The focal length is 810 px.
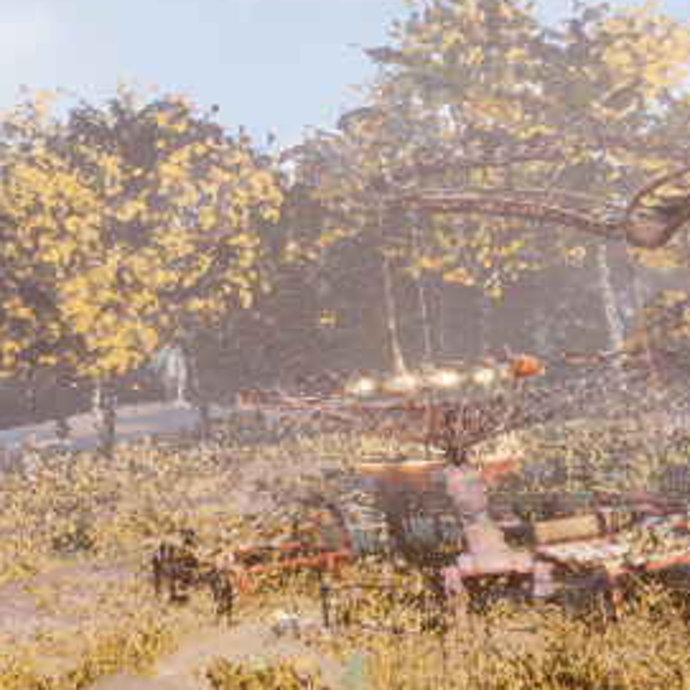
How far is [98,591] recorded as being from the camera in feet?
58.2

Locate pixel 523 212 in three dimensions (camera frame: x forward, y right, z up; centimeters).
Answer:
(3896, 809, 647)

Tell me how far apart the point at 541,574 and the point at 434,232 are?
6414 centimetres

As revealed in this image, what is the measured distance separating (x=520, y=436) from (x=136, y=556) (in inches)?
1293

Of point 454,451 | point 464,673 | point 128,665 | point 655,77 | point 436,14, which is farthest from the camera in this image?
point 436,14

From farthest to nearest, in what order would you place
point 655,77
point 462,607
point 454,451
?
1. point 655,77
2. point 454,451
3. point 462,607

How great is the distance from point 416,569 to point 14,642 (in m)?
7.94

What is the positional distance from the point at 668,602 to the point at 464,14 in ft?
234

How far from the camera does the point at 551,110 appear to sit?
70719 millimetres

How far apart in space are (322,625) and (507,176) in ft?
197

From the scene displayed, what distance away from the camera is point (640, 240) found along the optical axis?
105 feet

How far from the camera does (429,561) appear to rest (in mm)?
18797

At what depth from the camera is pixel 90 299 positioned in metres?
46.6

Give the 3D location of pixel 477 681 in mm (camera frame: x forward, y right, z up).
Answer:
(10461, 1434, -3787)

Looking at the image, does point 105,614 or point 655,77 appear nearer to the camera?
point 105,614

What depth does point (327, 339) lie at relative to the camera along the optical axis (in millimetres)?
80114

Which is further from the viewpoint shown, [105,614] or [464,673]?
[105,614]

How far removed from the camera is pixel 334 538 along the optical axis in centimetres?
1785

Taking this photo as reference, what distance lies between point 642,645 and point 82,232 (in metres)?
42.9

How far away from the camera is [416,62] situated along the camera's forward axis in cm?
7565

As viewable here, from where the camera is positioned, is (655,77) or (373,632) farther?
(655,77)

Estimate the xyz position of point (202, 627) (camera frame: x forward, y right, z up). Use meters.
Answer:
(14.14, -2.47, -4.56)

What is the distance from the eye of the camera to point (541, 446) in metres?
47.0
